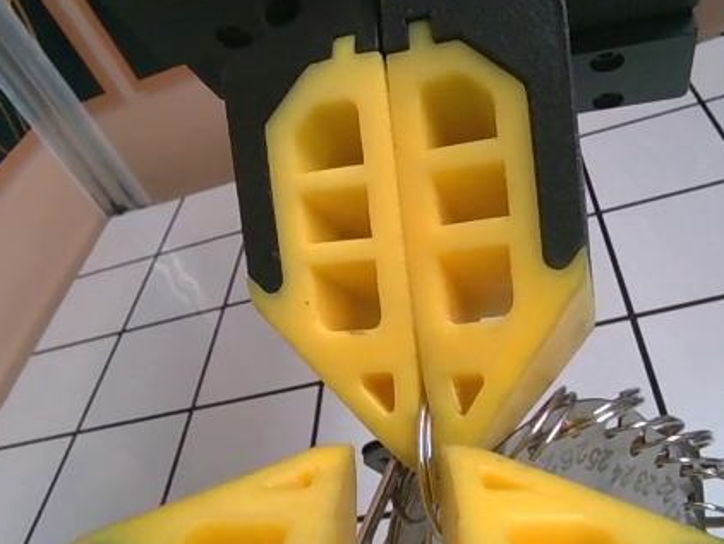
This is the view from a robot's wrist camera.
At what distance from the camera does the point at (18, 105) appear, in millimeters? about 725 millimeters
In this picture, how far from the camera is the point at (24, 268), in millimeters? about 690 millimeters
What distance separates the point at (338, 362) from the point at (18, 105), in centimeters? about 74.7 centimeters
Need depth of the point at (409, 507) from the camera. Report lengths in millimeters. about 110 millimeters
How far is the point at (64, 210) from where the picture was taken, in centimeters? about 76.1 centimeters
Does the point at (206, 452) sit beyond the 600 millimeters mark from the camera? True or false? false
